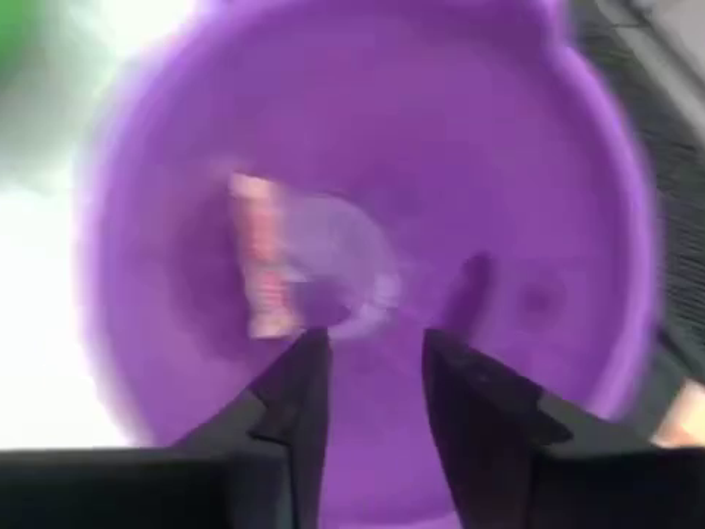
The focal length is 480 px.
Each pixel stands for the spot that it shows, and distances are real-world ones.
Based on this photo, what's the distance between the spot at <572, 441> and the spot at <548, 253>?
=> 13.5 cm
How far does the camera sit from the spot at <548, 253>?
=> 18.6 cm
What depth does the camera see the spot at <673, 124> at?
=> 68.6 cm
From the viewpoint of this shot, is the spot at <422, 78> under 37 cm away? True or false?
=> True
